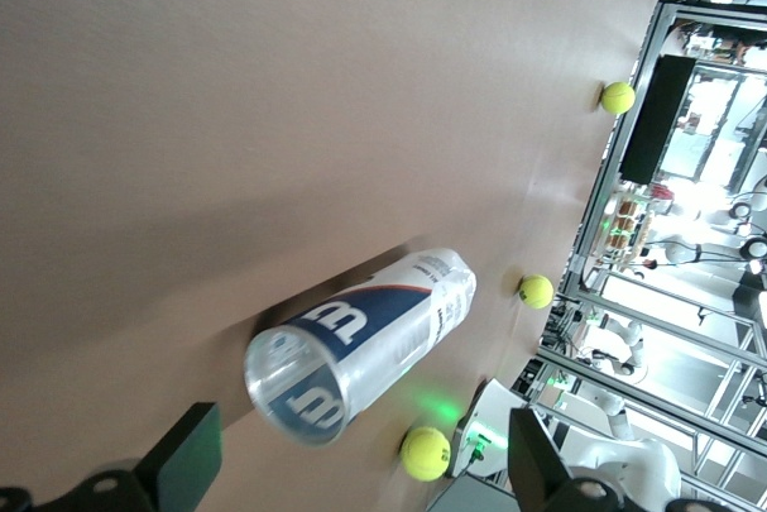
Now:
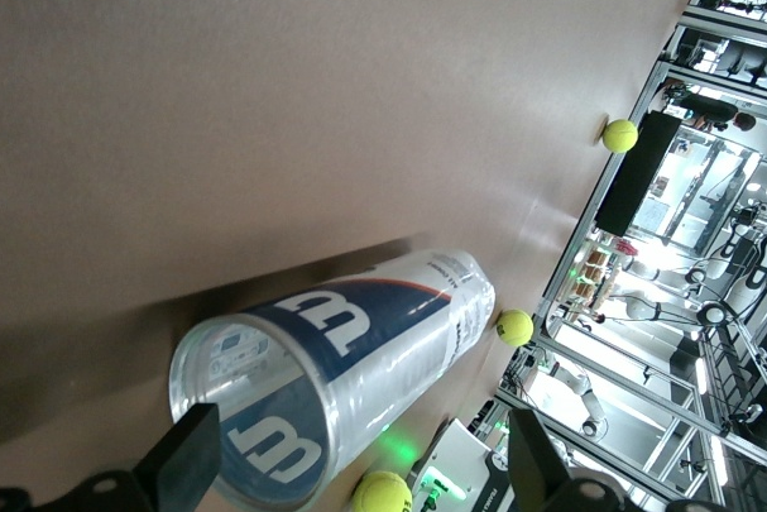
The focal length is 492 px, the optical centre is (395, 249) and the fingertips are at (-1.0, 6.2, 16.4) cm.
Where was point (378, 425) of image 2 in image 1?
[379, 385]
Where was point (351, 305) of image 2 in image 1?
[353, 309]
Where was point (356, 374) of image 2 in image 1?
[358, 355]
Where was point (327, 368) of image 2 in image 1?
[338, 353]
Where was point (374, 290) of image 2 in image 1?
[370, 295]
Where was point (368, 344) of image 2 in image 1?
[365, 334]
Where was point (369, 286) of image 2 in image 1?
[367, 293]
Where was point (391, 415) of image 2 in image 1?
[389, 378]
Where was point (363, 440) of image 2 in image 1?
[368, 396]
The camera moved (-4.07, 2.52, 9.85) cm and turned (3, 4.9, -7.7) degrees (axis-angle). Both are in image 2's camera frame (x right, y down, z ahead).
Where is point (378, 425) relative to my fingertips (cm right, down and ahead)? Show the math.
Same point in image 1: (379, 385)
Lens distortion: small
Without the rotation = (379, 385) rotated by (-3, -4.9, 7.7) degrees = (316, 408)
Shift in x = 316 - 378 = -62 px
Pixels from centre = 316 - 395 = -79 px
Depth = (focal length · move right - pixels from centre · move ahead) / shift = (492 · (-4.07) - (-79) · 9.85) / (-62) = (-2002.44 - (-778.15)) / (-62) = -1224.29 / (-62) = 19.7 cm
Right of the camera = (x - centre x) · depth / focal length = (378 - 395) · 19.7 / 492 = -0.7 cm
Down from the camera = (y - centre y) · depth / focal length = (425 - 249) · 19.7 / 492 = 7.0 cm
From the fingertips = (right, down, depth) - fingertips = (-0.7, 7.0, 19.7) - (-1.0, 6.2, 16.4) = (0.3, 0.8, 3.3) cm
Is that point where the fingertips would close? no
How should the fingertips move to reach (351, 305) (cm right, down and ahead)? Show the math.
Same point in image 1: (353, 309)
Lens distortion: small
Without the rotation = (353, 309) rotated by (-3, -4.9, 7.7) degrees = (300, 327)
Shift in x = 300 - 351 = -51 px
Pixels from centre = 300 - 395 = -95 px
Depth = (focal length · move right - pixels from centre · move ahead) / shift = (492 · (-4.07) - (-95) · 9.85) / (-51) = (-2002.44 - (-935.75)) / (-51) = -1066.69 / (-51) = 20.9 cm
Right of the camera = (x - centre x) · depth / focal length = (351 - 395) · 20.9 / 492 = -1.9 cm
Down from the camera = (y - centre y) · depth / focal length = (305 - 249) · 20.9 / 492 = 2.4 cm
From the fingertips = (right, down, depth) - fingertips = (-1.9, 2.4, 20.9) - (-1.0, 6.2, 16.4) = (-0.9, -3.8, 4.5) cm
Is that point where the fingertips would close? no
